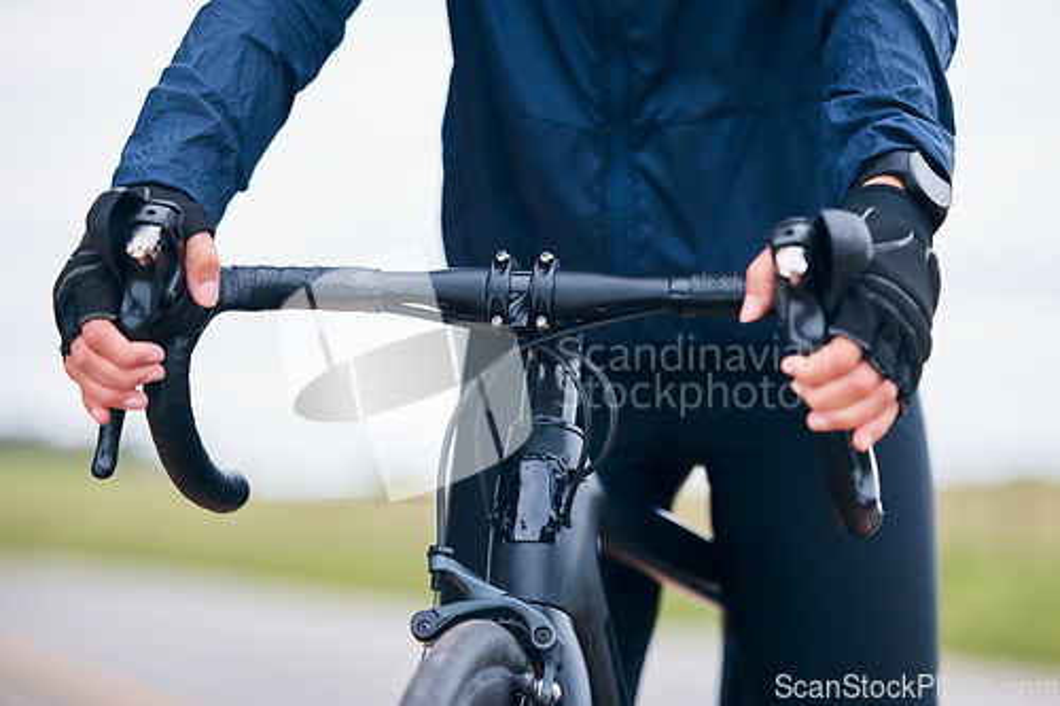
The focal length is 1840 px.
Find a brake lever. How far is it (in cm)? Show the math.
Position in the image: (808, 331)
Opposite edges: (808, 221), (855, 535)
Size in the image = √((855 − 808)² + (535 − 221)²) = 317 px
True size ≈ 19.7 cm
Depth = focal length × true size ÷ size in the image = 1840 × 19.7 ÷ 317 = 114.3 cm
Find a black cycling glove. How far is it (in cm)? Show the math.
Position in the image: (891, 287)
Opposite edges: (889, 187), (904, 406)
Size in the image = √((904 − 889)² + (406 − 187)²) = 220 px
True size ≈ 13.8 cm
Depth = focal length × true size ÷ size in the image = 1840 × 13.8 ÷ 220 = 115.4 cm
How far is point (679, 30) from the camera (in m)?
1.526
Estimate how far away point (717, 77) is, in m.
1.523
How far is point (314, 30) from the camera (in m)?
1.538
